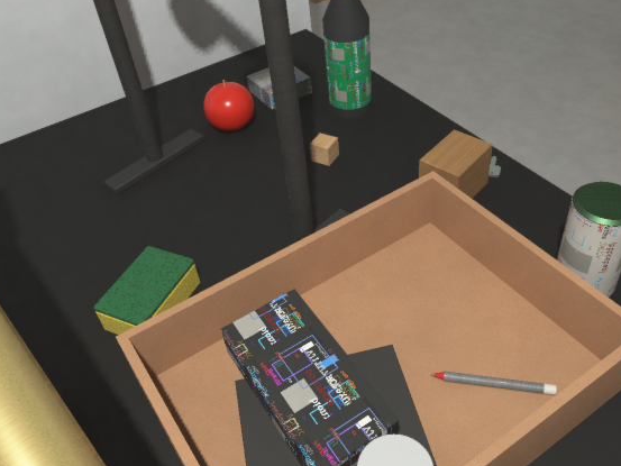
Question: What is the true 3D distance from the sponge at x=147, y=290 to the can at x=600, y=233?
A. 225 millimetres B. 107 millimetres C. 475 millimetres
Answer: C.

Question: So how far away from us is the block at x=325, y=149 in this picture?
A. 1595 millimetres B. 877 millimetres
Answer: B.

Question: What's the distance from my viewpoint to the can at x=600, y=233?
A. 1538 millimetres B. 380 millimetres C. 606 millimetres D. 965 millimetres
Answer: C.

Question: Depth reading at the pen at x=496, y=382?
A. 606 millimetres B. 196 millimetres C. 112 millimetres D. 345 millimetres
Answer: A.

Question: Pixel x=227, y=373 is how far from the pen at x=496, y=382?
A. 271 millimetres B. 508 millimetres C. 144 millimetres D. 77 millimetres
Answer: A.

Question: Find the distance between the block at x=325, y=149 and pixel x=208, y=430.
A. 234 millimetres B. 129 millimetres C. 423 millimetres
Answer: C.

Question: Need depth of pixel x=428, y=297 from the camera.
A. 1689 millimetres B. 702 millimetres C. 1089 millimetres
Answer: B.

